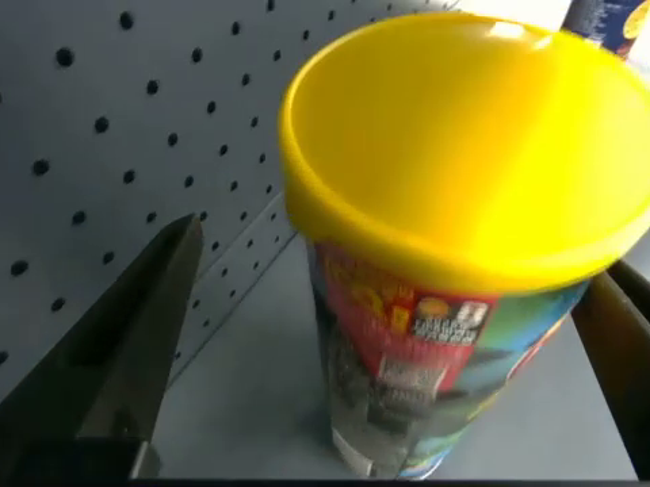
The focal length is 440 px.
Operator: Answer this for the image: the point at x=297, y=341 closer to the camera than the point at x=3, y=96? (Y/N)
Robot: N
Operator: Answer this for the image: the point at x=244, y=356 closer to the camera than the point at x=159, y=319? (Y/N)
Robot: N
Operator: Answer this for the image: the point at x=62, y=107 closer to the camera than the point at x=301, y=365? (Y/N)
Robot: Y
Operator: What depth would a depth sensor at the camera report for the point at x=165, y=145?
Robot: 21.4 cm
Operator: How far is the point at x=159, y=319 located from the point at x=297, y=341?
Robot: 20.5 cm
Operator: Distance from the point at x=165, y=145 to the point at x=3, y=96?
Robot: 7.2 cm
